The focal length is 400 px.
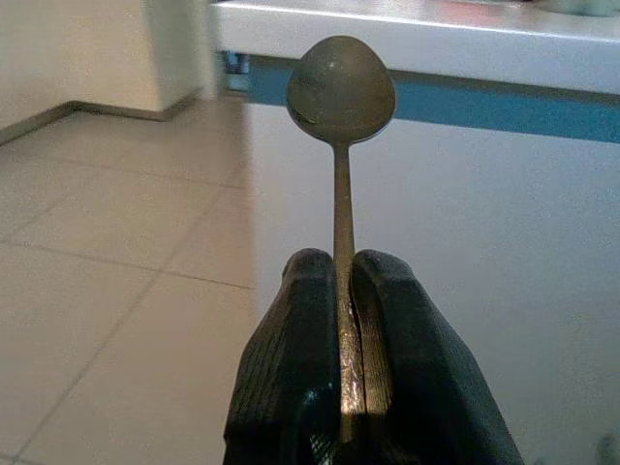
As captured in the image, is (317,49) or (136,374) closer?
(317,49)

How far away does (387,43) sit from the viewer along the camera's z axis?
0.307 metres

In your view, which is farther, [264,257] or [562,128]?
[264,257]

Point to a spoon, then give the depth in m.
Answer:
[339,108], 0.146 m

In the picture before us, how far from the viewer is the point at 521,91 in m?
0.325

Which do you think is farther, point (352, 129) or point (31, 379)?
point (31, 379)

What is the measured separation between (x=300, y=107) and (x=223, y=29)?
217 mm

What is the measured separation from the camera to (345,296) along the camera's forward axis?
0.093 meters

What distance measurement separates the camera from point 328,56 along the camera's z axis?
147 millimetres

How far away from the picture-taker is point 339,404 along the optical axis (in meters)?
0.061

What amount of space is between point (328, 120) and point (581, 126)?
0.298 m

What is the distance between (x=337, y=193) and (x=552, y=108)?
0.292 m

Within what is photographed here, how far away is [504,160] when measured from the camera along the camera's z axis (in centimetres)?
36.4

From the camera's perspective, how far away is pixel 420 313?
70 mm

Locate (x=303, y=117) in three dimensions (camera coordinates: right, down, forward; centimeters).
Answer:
(-0.4, -4.3, 14.6)

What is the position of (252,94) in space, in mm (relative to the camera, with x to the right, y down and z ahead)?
(-57, -128, 361)

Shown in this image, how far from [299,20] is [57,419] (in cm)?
94.2

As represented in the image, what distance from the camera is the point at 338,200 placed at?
4.99 inches
